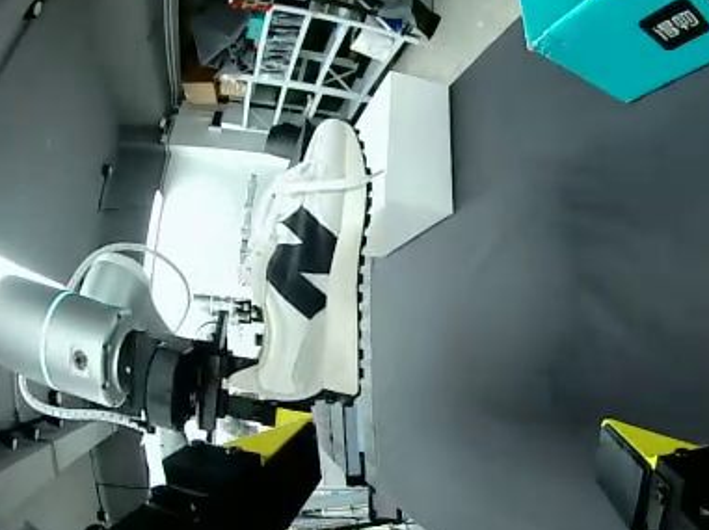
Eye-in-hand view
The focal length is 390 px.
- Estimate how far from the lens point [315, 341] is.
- 0.34m
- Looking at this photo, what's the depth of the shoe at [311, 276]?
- 0.34m
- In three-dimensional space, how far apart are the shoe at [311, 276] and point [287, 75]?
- 4.12m
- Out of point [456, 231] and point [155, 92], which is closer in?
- point [456, 231]
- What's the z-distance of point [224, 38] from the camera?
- 3.03m
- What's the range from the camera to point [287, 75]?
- 3.85m
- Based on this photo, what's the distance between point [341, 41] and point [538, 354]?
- 4.24m
